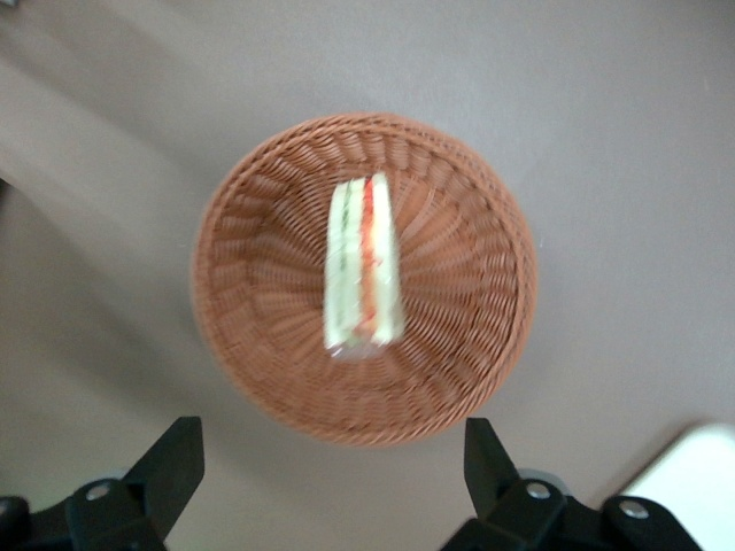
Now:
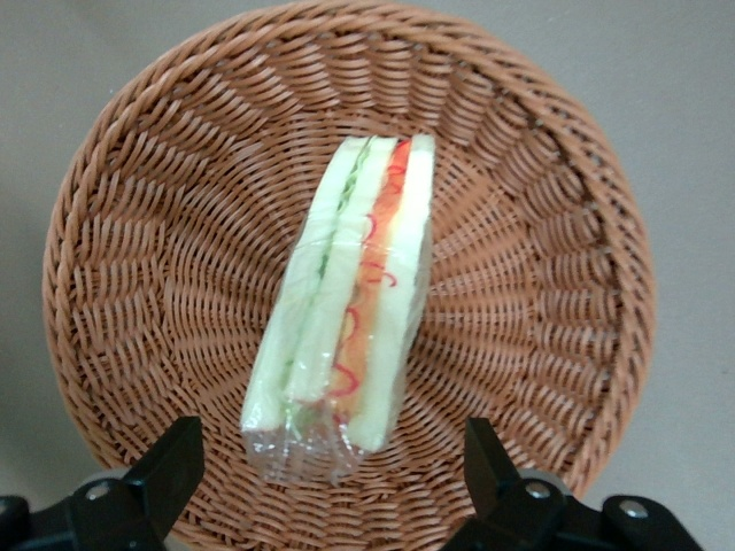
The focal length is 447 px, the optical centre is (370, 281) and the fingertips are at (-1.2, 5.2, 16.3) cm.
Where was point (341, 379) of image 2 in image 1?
[364, 315]
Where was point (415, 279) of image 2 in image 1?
[390, 259]
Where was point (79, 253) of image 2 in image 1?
[213, 262]
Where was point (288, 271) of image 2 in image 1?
[327, 271]
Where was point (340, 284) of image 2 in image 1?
[353, 271]
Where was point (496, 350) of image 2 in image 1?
[459, 282]
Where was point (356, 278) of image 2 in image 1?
[360, 266]
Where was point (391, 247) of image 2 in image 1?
[373, 245]
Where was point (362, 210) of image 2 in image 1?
[355, 229]
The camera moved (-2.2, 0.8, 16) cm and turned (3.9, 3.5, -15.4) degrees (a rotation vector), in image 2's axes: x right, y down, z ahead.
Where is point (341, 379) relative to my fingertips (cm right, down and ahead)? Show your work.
Match in image 1: (364, 315)
Lens distortion: small
With the camera's turn undone = (364, 315) rotated by (-3.9, -3.5, 15.4) degrees = (324, 339)
Disparity in y = 339 − 379 = -40 px
Pixels from centre = 339 − 281 = 58 px
Depth = (focal length × move down − pixels from centre × move ahead) ÷ disparity = (447 × 0.8 − 58 × 16) ÷ (-40) = (357.6 − 928) ÷ (-40) = -570.4 ÷ (-40) = 14.3 cm
Right of the camera = (x − centre x) × depth ÷ focal length = (341 − 370) × 14.3 ÷ 447 = -0.9 cm
Down from the camera = (y − centre y) × depth ÷ focal length = (379 − 281) × 14.3 ÷ 447 = 3.1 cm
From the fingertips = (right, down, depth) − fingertips = (-0.9, 3.1, 14.3) − (-1.2, 5.2, 16.3) = (0.3, -2.1, -2.0) cm
Between the fingers? no
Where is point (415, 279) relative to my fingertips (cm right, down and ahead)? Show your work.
Match in image 1: (390, 259)
Lens distortion: small
With the camera's turn undone = (390, 259) rotated by (-3.9, -3.5, 15.4) degrees = (364, 292)
Disparity in x = 364 − 415 = -51 px
Pixels from centre = 364 − 370 = -6 px
Depth = (focal length × move right − pixels from centre × move ahead) ÷ disparity = (447 × (-2.2) − (-6) × 16) ÷ (-51) = (-983.4 − (-96)) ÷ (-51) = -887.4 ÷ (-51) = 17.4 cm
Right of the camera = (x − centre x) × depth ÷ focal length = (415 − 370) × 17.4 ÷ 447 = 1.8 cm
Down from the camera = (y − centre y) × depth ÷ focal length = (279 − 281) × 17.4 ÷ 447 = -0.1 cm
From the fingertips = (right, down, depth) − fingertips = (1.8, -0.1, 17.4) − (-1.2, 5.2, 16.3) = (3.0, -5.3, 1.1) cm
Between the fingers? no
